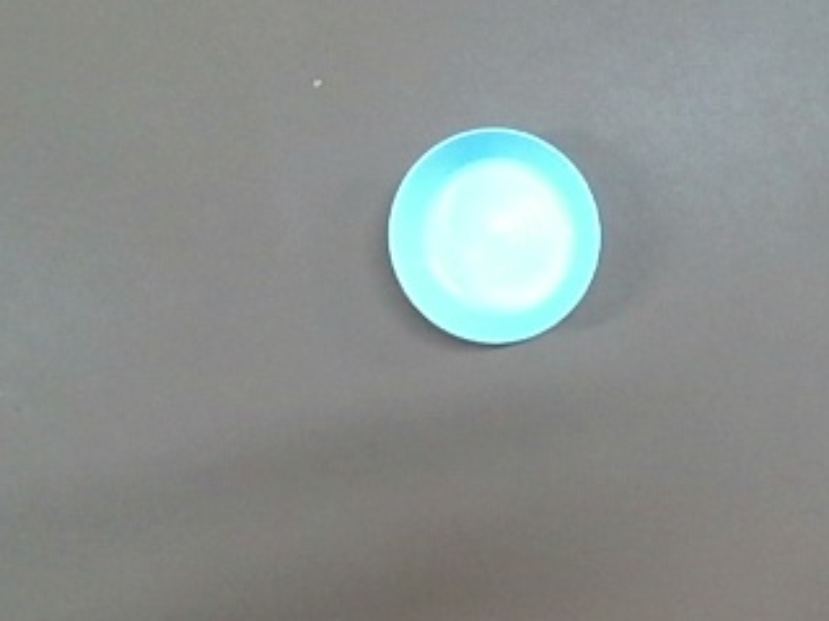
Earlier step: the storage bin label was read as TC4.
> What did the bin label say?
It said TC4.
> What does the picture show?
A round, light blue dish, seen from above, sits on a plain grey surface with a tiny pale speck nearby.
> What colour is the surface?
The surface is grey.
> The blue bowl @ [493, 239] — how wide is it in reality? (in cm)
12.3 cm.
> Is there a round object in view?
Yes, there is one.
